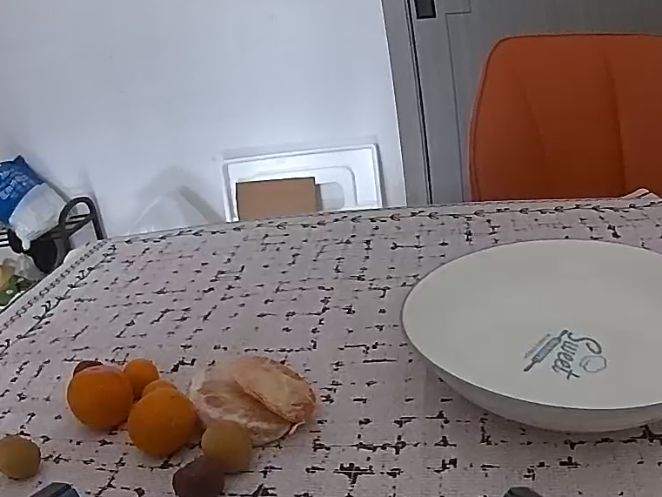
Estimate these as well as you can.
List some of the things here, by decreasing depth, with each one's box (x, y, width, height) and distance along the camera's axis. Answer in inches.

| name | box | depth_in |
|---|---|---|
| cardboard box | [236, 177, 84, 43] | 74.4 |
| orange fruit | [123, 359, 37, 40] | 16.0 |
| orange fruit | [66, 366, 67, 66] | 14.7 |
| orange fruit | [128, 390, 69, 68] | 13.4 |
| small brown round fruit | [201, 421, 53, 52] | 12.8 |

